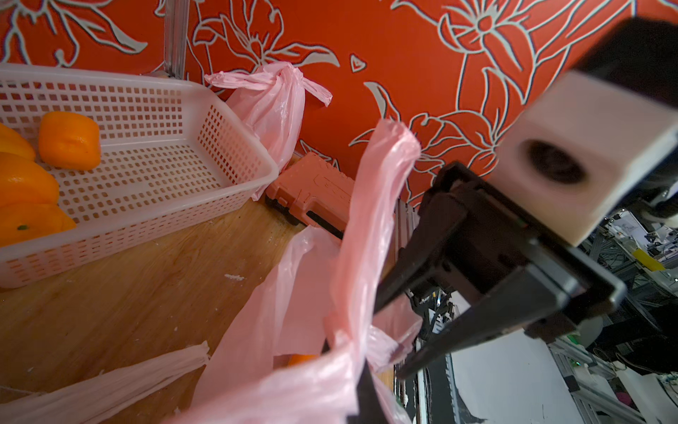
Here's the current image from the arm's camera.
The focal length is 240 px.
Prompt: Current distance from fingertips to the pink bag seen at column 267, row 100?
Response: 43.3 centimeters.

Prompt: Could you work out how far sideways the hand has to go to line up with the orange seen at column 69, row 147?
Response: 35.6 centimeters to the left.

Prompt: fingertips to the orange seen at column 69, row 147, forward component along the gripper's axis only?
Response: 24.4 centimeters.

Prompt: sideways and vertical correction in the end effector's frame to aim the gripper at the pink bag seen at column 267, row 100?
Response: 13.9 centimeters to the left / 5.1 centimeters up.

